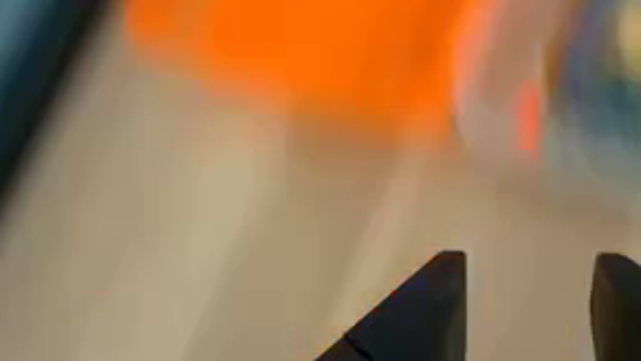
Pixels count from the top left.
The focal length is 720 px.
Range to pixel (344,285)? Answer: 27.4 cm.
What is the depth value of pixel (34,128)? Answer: 32.4 cm.
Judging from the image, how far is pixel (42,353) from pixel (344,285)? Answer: 12.0 cm.
